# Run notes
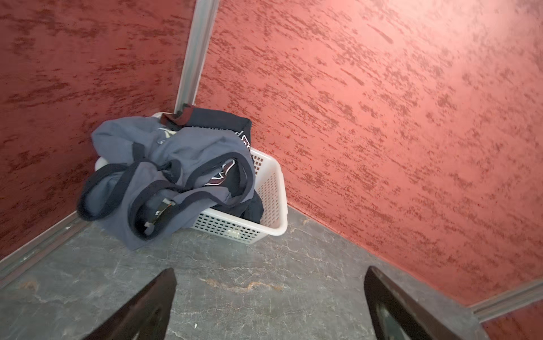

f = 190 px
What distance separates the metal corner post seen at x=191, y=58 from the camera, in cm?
46.9
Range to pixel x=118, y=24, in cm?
27.5
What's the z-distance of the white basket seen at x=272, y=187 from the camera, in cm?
51.2
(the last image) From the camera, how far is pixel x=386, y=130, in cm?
48.5
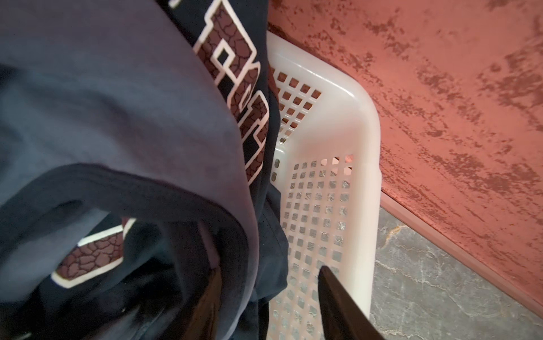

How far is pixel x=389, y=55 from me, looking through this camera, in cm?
13.3
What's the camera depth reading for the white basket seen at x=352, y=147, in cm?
15.8
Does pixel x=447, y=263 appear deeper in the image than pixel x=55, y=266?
Yep.
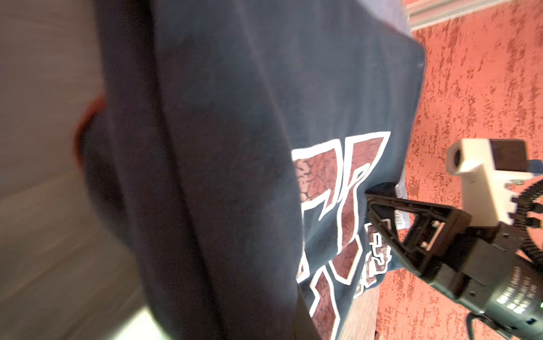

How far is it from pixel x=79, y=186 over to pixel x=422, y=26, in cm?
59.4
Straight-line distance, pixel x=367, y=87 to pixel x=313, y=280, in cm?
13.9
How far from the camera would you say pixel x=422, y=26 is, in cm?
40.5
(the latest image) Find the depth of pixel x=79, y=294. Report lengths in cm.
6.6
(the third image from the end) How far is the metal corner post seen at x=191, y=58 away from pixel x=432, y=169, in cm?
67.5
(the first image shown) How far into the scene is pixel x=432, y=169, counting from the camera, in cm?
50.7
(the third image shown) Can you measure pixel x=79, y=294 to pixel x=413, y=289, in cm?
61.5
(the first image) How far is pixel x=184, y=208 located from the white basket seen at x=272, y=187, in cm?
25.4
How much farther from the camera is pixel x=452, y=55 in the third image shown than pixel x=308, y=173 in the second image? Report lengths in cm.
19.0
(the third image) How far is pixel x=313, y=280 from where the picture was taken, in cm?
15.2
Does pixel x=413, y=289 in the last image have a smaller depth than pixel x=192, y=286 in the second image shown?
Nope.
